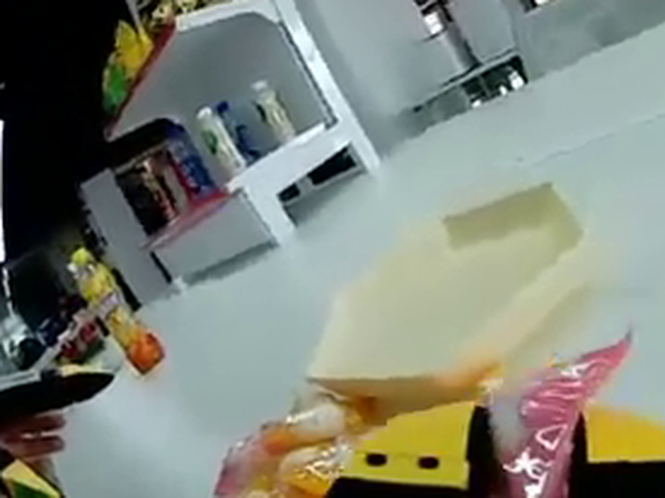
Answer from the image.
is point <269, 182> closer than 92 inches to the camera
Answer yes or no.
Yes.
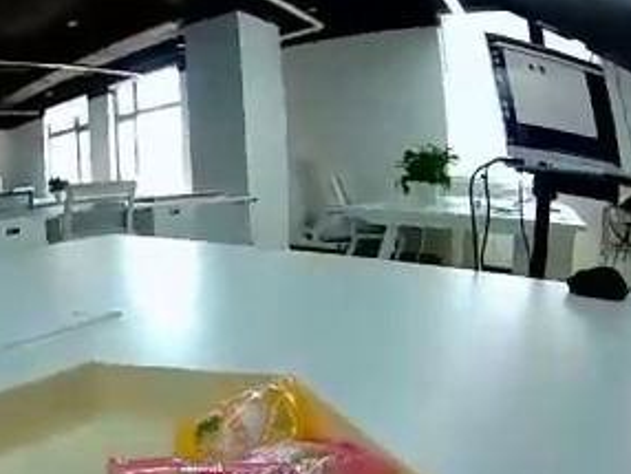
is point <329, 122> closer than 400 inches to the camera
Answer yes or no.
Yes.
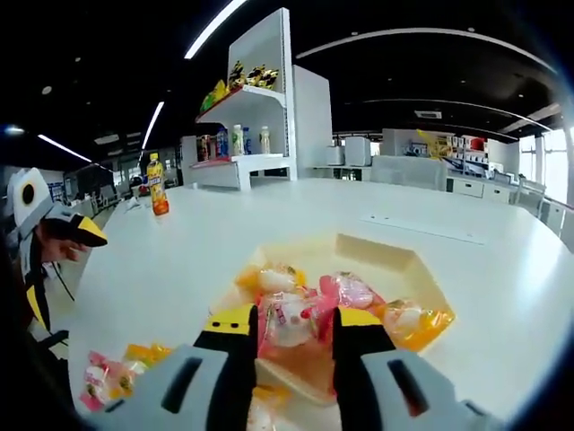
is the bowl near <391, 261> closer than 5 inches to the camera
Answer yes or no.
No.
